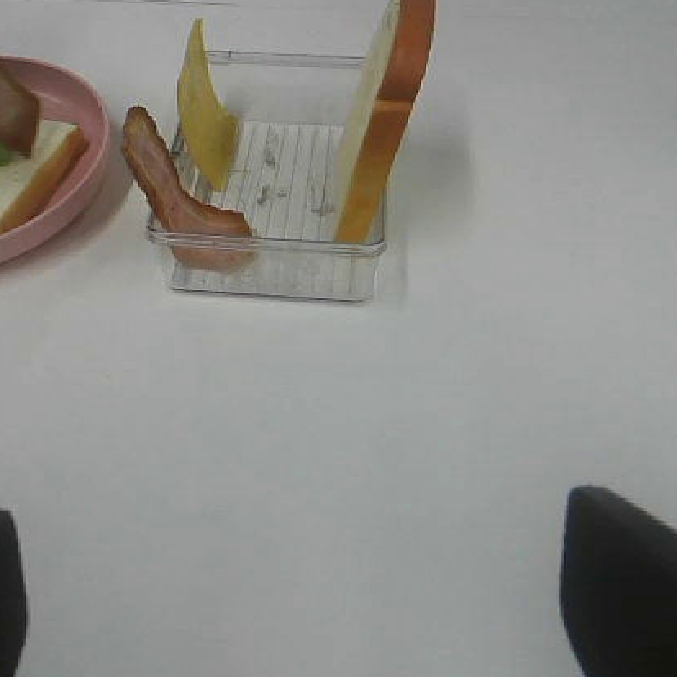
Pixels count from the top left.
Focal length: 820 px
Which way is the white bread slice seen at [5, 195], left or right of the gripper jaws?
Left.
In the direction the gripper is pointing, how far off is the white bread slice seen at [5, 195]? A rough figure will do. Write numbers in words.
Forty-one centimetres.
